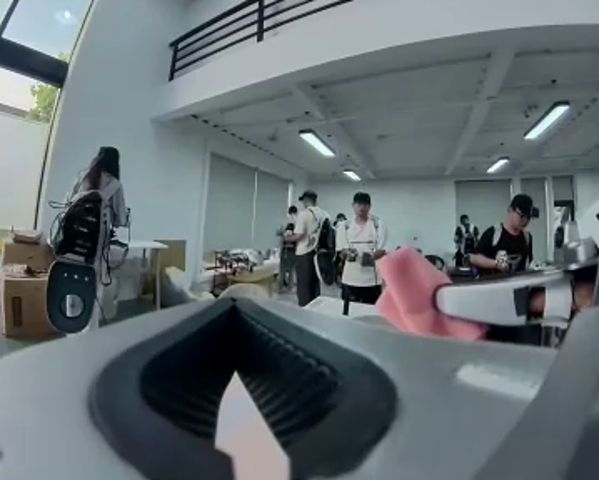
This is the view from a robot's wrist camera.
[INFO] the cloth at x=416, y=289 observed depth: 0.23 metres.
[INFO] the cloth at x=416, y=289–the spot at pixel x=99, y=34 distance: 3.55 metres.
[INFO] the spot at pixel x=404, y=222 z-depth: 5.95 metres.
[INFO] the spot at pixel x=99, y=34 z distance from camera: 1.62 metres.
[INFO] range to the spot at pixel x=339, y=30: 1.58 metres.
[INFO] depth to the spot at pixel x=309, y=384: 0.09 metres.
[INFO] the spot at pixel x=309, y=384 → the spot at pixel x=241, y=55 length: 2.61 metres.
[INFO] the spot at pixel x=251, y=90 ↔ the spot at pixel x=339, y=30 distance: 0.95 metres.
